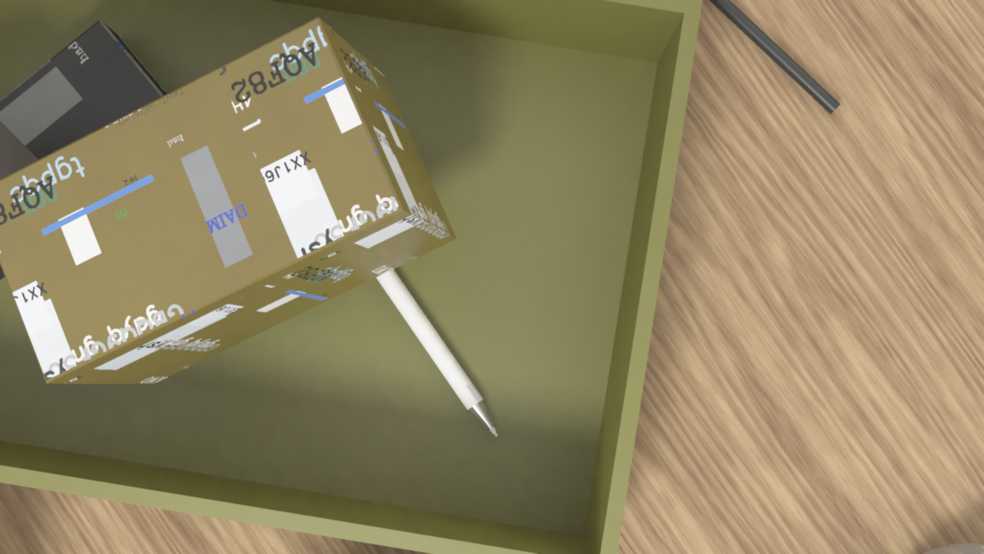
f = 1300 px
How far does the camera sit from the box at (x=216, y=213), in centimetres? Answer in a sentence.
That's 40 cm.
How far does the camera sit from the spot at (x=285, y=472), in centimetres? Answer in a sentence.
That's 51 cm.
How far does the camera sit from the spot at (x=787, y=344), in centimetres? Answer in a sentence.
That's 51 cm.
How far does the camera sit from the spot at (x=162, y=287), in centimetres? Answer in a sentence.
That's 40 cm.
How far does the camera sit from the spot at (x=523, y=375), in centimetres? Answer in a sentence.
That's 51 cm.
